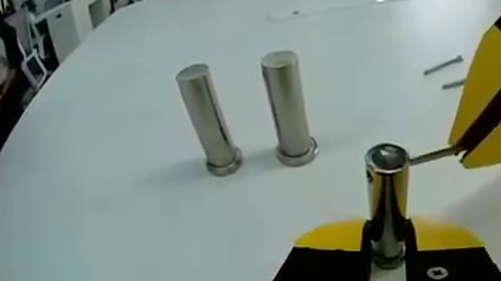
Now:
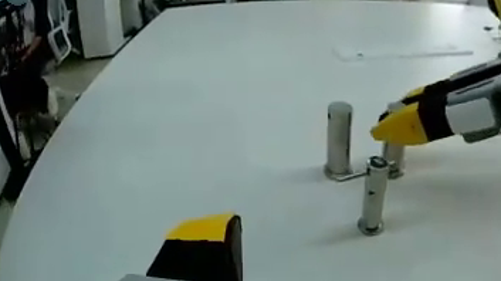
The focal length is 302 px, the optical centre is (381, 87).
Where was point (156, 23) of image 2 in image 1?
[109, 21]
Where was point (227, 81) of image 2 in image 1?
[146, 69]
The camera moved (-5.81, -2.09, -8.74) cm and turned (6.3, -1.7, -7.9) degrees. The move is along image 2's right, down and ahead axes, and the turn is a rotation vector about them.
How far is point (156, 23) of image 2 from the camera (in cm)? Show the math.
In image 1: (109, 21)
Lens distortion: too large to triangulate
Depth ≈ 64.1 cm
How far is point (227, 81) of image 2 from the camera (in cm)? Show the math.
In image 1: (146, 69)
Lens distortion: too large to triangulate
Depth ≈ 38.4 cm
